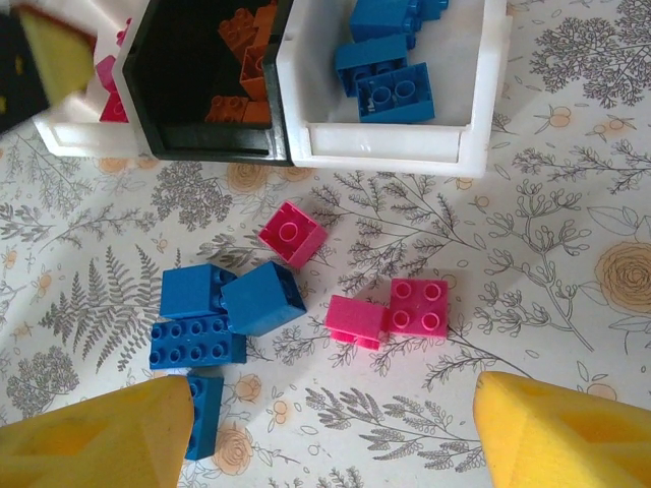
If the image is read out row by row starting from the top, is the orange-brown lego brick at (227,109) reached after the blue brick at (262,300)?
no
To slide the orange-brown lego brick at (227,109) away from the centre of the photo, which side of it should I push, right or left?
right
